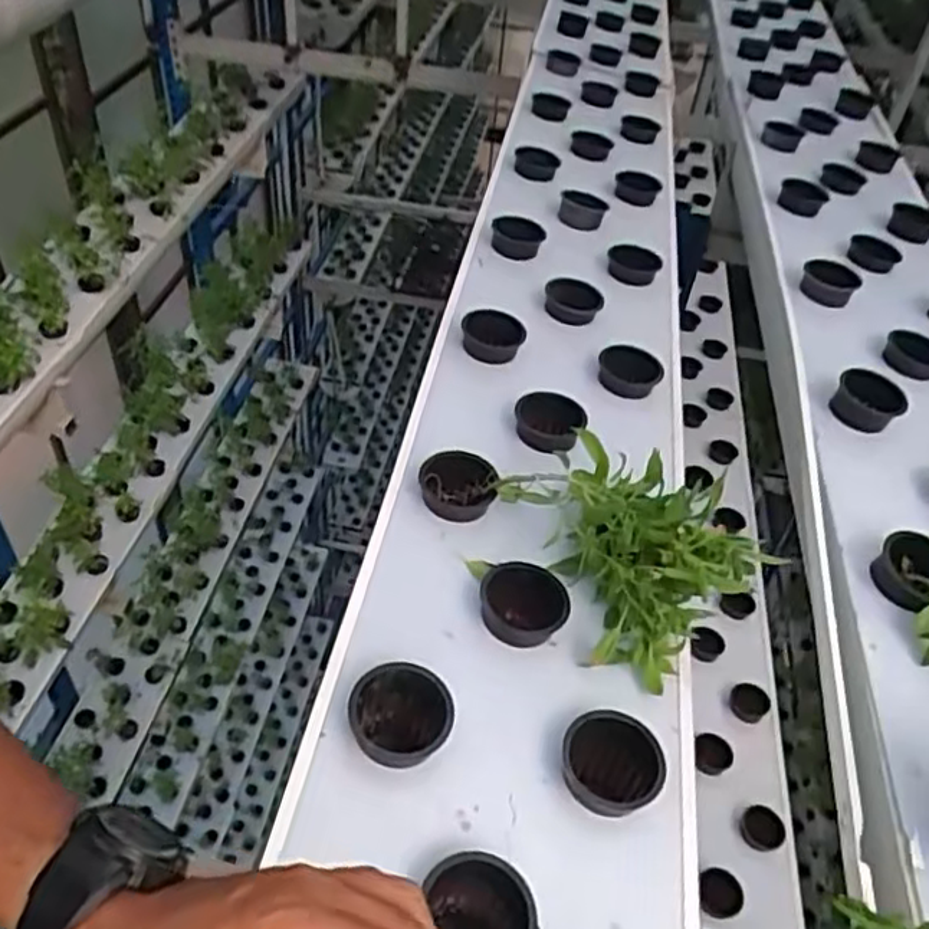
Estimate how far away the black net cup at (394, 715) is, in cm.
64.1
